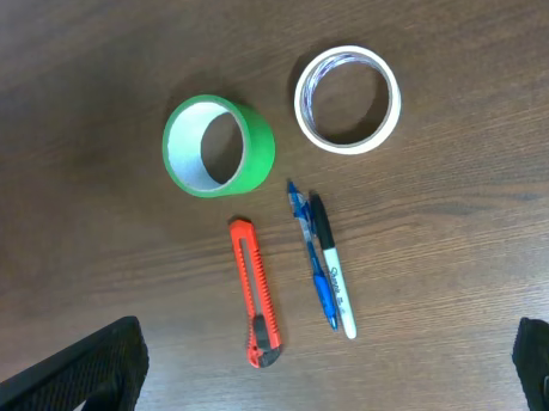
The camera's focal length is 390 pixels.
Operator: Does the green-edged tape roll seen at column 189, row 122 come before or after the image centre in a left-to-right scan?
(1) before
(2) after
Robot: (1) before
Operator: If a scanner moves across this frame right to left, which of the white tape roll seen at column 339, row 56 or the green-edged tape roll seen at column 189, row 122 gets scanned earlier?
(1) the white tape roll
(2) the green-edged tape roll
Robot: (1) the white tape roll
